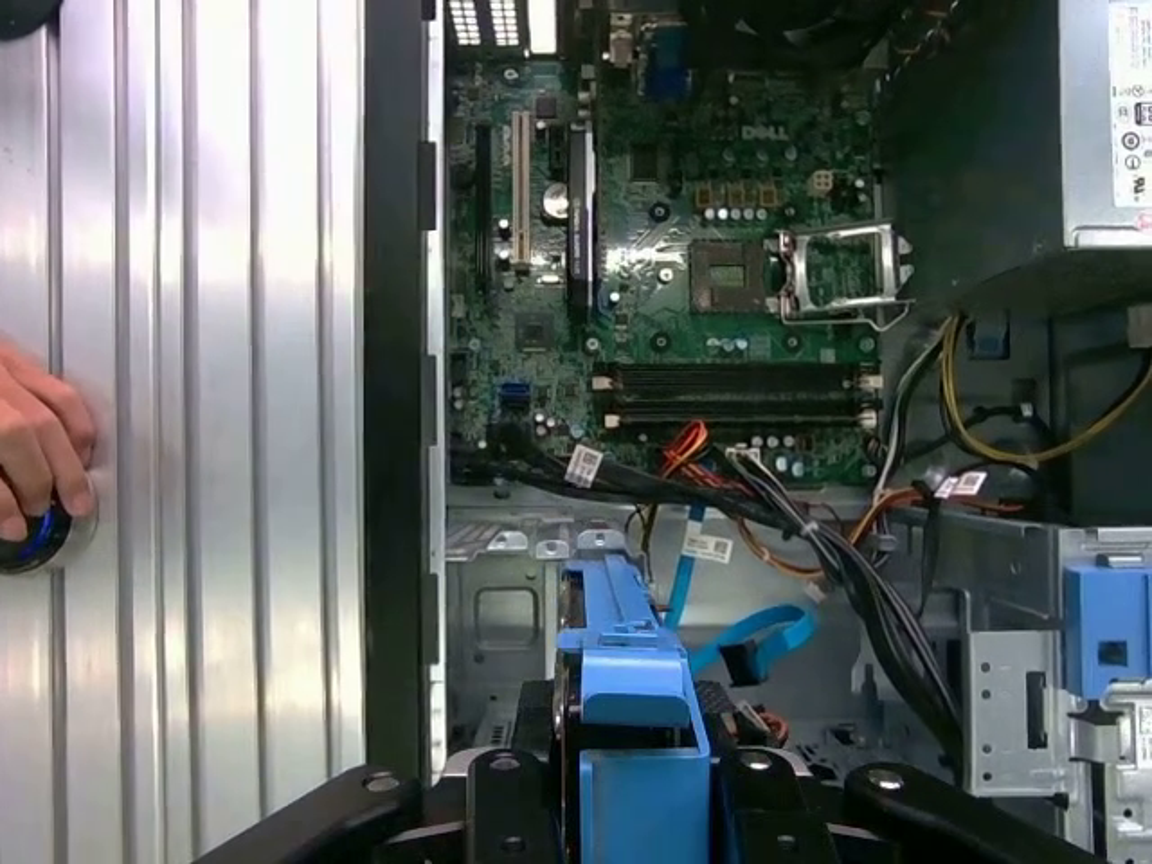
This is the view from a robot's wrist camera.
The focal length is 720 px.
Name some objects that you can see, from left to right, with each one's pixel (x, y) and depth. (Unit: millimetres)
- green computer motherboard: [697, 177]; 406 mm
- black cable bundle: [902, 647]; 303 mm
- yellow cable: [951, 341]; 388 mm
- metal power supply: [1017, 141]; 293 mm

